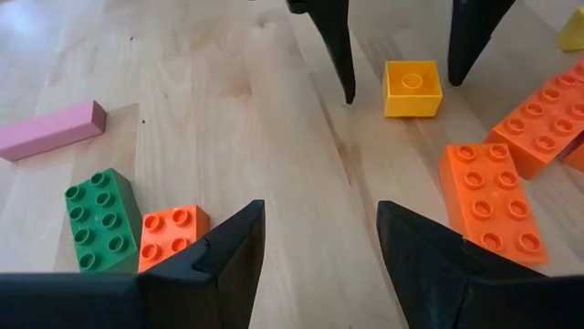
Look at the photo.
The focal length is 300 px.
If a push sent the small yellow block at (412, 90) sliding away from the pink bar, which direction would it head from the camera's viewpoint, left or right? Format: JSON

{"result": "right"}

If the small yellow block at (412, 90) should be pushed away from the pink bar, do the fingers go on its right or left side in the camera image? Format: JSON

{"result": "left"}

